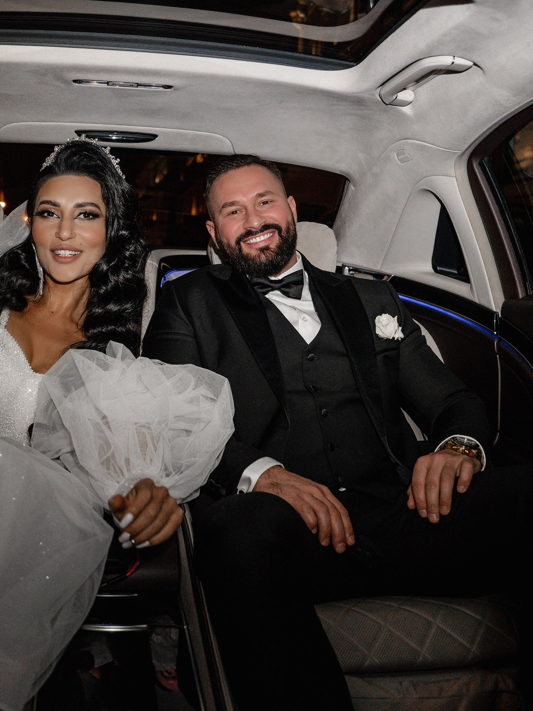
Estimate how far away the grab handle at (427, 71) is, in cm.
143.0
